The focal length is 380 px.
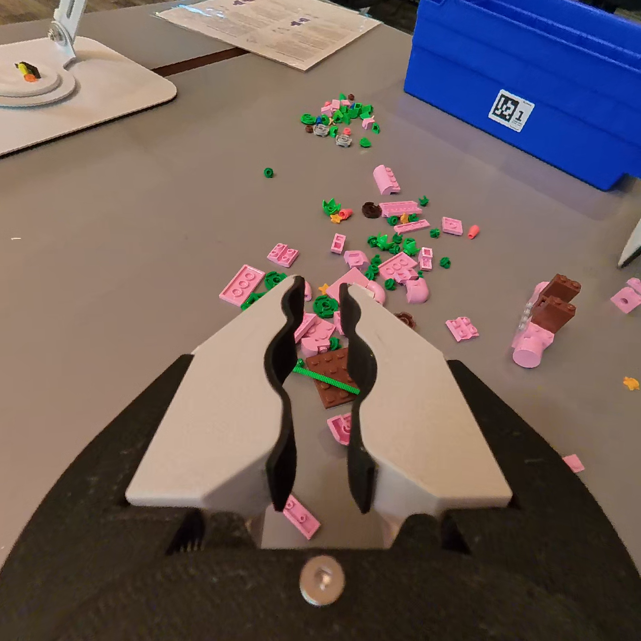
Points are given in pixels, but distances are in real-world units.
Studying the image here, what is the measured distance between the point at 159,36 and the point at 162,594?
58.2 centimetres

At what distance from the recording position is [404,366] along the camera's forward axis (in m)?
0.092

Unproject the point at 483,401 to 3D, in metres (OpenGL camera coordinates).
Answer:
(0.036, -0.018, -0.082)

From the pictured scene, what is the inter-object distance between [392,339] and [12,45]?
19.78 inches

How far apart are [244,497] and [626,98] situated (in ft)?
1.519

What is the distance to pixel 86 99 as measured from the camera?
0.346 meters

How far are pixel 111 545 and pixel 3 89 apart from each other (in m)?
0.411

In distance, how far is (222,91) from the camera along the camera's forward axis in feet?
1.323

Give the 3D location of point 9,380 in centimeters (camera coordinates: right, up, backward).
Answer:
(-15.2, -3.0, -18.9)

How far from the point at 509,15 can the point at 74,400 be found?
672 millimetres

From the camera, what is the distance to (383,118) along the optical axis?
0.423m

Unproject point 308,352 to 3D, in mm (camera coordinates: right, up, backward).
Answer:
(-6, -19, -218)

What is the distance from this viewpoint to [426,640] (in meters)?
0.044

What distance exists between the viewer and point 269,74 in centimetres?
44.5

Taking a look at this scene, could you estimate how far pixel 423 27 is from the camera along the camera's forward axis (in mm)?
413

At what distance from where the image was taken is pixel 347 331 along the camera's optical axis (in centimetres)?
13.1

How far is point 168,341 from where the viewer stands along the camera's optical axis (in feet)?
0.706

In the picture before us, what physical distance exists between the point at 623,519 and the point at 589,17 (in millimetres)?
581
